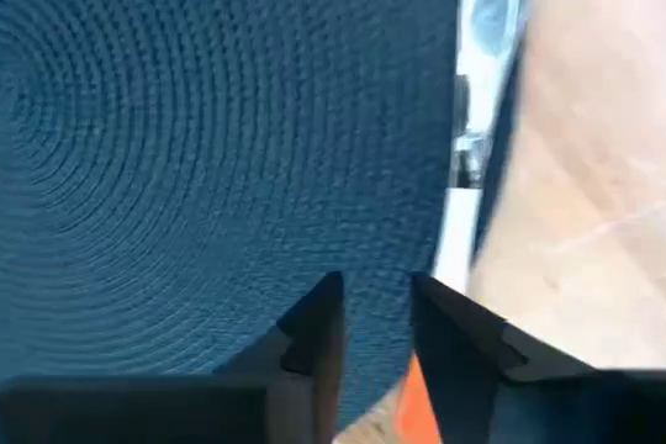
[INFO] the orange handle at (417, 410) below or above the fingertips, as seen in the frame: below
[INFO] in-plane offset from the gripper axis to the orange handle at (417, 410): 0.019 meters right / 0.068 meters down
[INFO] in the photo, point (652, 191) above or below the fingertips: above
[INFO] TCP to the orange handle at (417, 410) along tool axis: 0.025 meters
